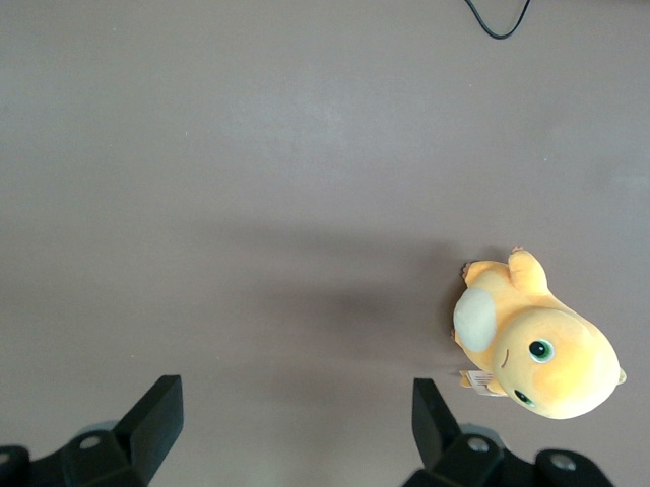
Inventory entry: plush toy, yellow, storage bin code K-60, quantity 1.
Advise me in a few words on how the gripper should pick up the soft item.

Grip its body gently.

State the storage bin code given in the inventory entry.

The storage bin code is K-60.

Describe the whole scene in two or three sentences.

A yellow plush toy with green eyes and a pale belly lies on a plain grey surface, on the right side of the view. The black fingers of a gripper reach in from the bottom edge, and a loop of dark cable hangs into view at the top. Soft shadows fall across the middle of the surface.

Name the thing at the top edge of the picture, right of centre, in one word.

Cable

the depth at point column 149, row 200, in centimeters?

56.6 centimetres

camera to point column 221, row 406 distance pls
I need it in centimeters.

63.2 centimetres

